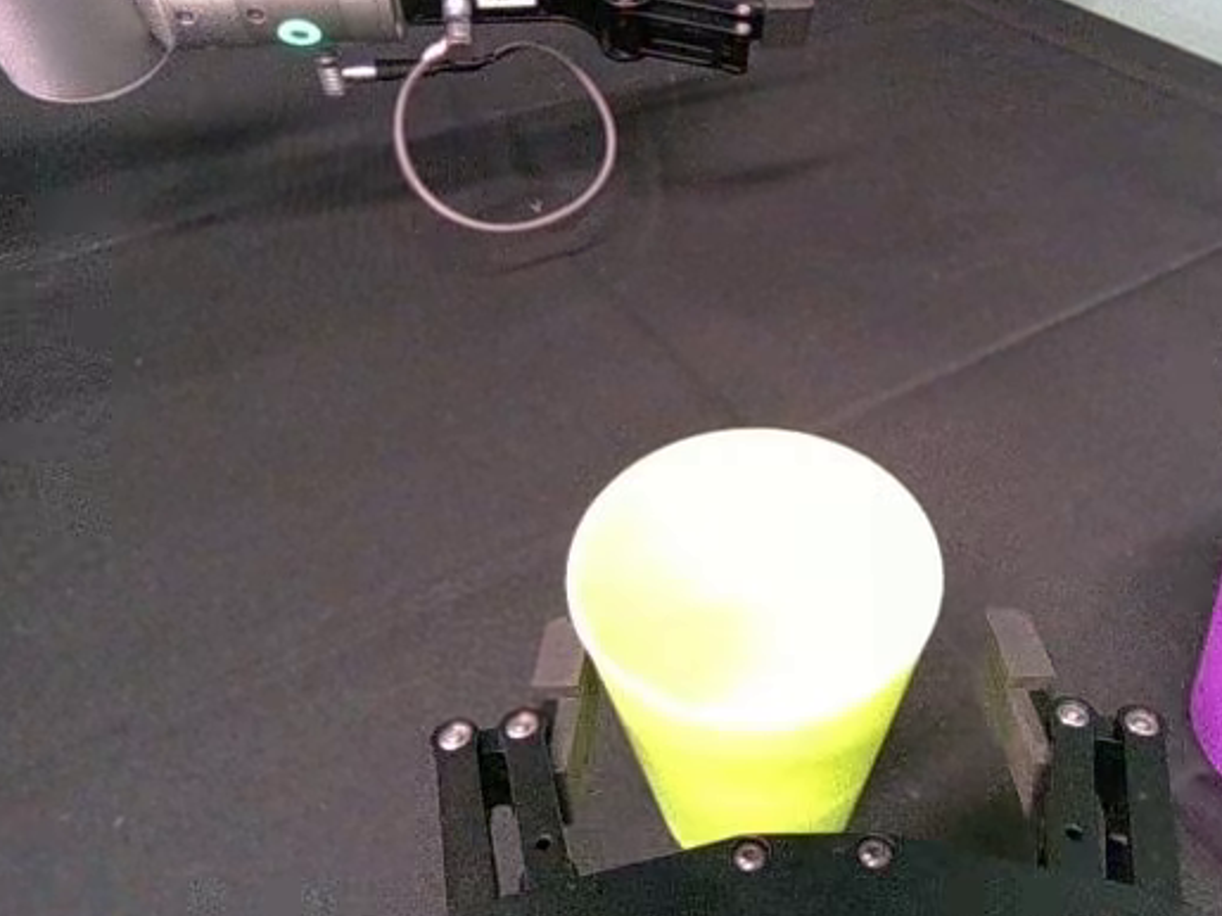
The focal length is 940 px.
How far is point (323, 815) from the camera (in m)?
0.21
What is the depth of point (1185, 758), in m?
0.21
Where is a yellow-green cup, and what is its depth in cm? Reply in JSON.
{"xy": [753, 575], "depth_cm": 18.2}
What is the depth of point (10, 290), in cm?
38.6
